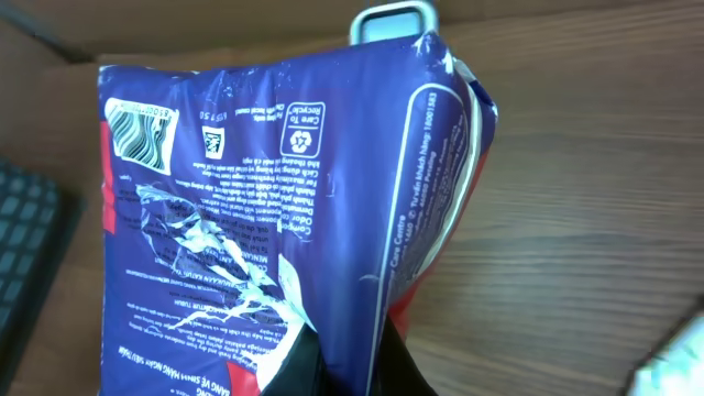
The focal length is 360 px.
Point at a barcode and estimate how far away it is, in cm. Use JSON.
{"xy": [141, 131], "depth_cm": 10.4}
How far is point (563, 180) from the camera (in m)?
0.341
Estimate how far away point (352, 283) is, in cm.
7.0
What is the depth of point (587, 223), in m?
0.322
